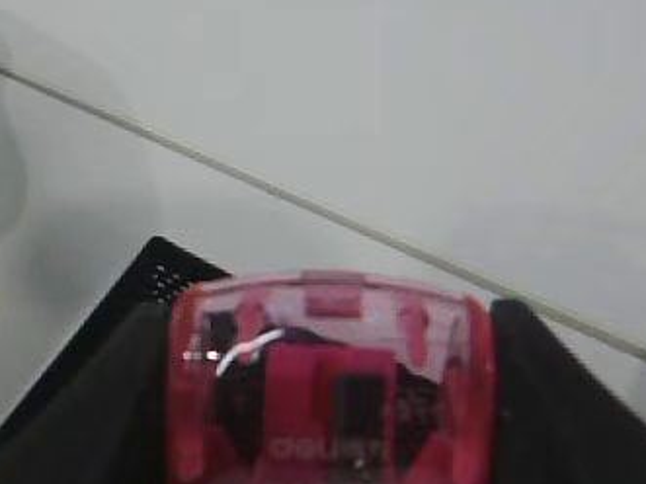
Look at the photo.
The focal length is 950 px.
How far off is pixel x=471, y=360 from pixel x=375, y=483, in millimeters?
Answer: 17 mm.
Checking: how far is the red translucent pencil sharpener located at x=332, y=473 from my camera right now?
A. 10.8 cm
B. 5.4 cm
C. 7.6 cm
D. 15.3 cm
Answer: A
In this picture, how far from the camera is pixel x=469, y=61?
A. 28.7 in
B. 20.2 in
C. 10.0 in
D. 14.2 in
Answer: D
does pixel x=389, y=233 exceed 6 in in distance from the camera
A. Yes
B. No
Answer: A
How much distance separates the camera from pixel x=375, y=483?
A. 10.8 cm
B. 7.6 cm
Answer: A
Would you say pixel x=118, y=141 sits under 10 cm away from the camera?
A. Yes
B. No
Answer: B
